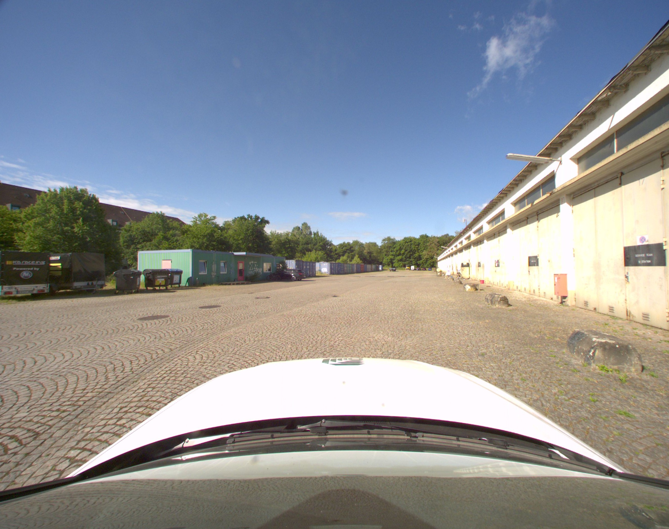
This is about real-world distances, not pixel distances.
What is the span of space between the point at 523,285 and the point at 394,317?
9.40 m

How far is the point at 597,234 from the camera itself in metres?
7.12

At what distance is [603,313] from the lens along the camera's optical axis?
6.92 m

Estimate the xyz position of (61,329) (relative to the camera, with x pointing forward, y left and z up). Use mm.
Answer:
(6608, 7332, -1726)

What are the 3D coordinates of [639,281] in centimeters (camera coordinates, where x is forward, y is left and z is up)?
(574, -688, -42)

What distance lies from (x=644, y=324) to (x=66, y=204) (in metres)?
49.8

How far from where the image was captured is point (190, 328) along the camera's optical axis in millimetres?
6666

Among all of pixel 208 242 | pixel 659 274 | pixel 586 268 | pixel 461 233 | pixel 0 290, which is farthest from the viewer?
pixel 208 242

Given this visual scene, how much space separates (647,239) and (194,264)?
945 inches

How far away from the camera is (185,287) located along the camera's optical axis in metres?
20.0

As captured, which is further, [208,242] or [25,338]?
[208,242]

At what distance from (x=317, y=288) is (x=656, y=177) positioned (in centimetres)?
1683

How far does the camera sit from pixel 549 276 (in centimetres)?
1000

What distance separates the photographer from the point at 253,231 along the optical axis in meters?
59.8

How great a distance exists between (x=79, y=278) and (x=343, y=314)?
642 inches

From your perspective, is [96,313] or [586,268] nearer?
[586,268]

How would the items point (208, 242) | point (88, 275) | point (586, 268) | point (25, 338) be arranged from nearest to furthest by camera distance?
point (25, 338), point (586, 268), point (88, 275), point (208, 242)

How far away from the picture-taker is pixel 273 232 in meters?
74.1

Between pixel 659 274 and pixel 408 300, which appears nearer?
pixel 659 274

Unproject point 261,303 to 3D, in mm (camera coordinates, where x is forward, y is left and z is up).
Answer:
(11263, 3480, -1778)

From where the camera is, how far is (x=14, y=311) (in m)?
9.42

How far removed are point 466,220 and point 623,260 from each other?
2055cm

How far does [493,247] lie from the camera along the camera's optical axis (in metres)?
18.1
